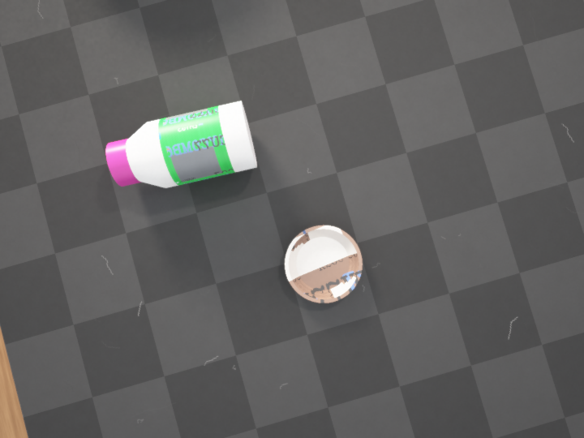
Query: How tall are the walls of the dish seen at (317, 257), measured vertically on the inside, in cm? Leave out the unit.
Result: 0.8
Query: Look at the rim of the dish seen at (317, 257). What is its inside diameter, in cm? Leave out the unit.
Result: 4.9
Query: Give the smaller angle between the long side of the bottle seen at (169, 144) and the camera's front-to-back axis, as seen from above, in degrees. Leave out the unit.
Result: 79
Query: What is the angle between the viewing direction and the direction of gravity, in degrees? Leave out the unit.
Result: 3
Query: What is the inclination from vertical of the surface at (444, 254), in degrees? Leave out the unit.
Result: 90
